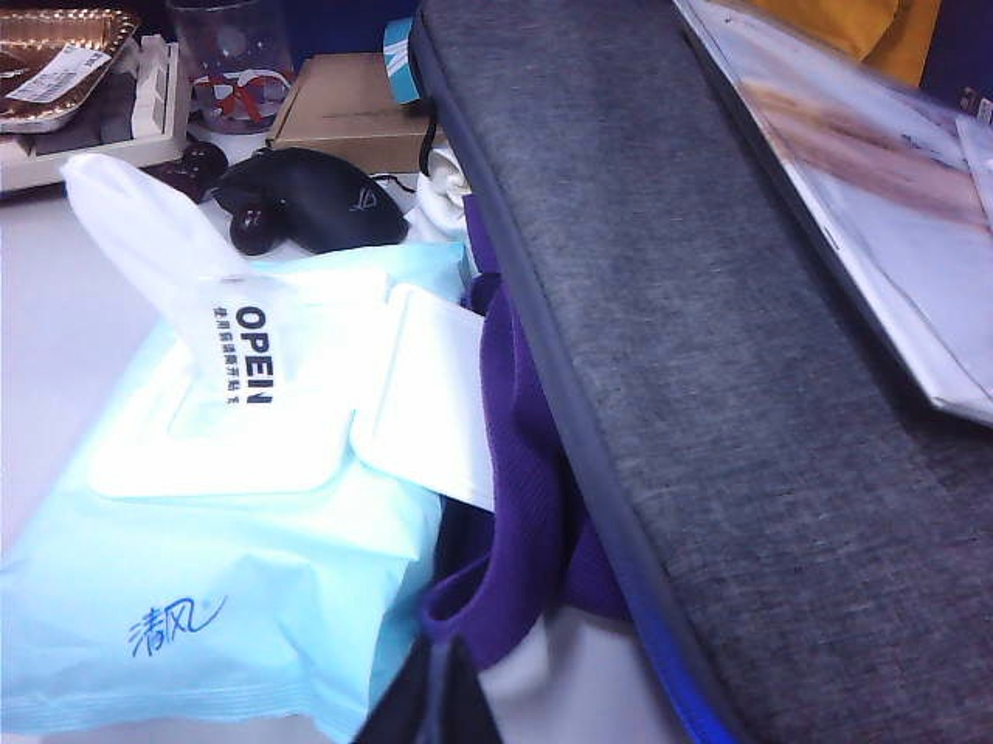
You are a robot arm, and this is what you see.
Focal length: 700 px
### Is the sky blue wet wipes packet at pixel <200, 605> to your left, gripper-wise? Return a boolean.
True

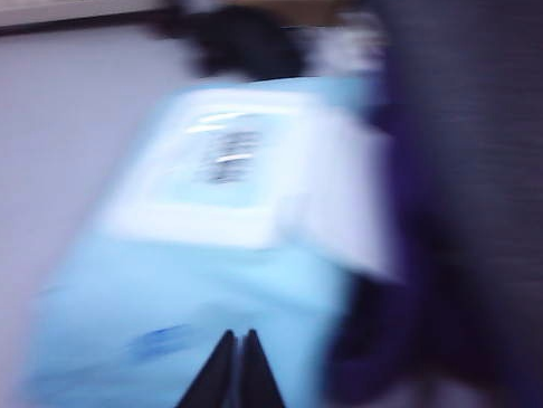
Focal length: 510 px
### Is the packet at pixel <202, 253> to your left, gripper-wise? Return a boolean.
True

